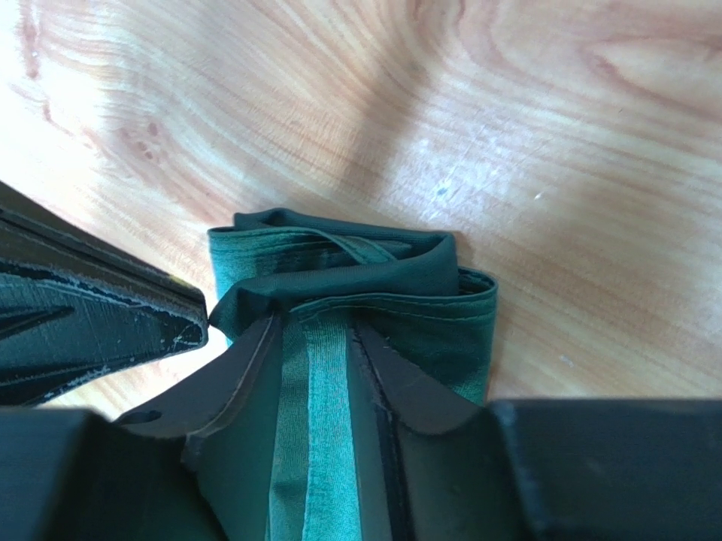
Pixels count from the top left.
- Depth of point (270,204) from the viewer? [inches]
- Approx. 6.8 inches.
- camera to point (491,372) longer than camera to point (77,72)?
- No.
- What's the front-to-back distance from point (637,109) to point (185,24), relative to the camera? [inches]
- Approx. 2.1 inches.
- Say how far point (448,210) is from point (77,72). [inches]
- Approx. 7.0 inches.
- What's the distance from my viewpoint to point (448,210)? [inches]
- Approx. 5.6 inches.
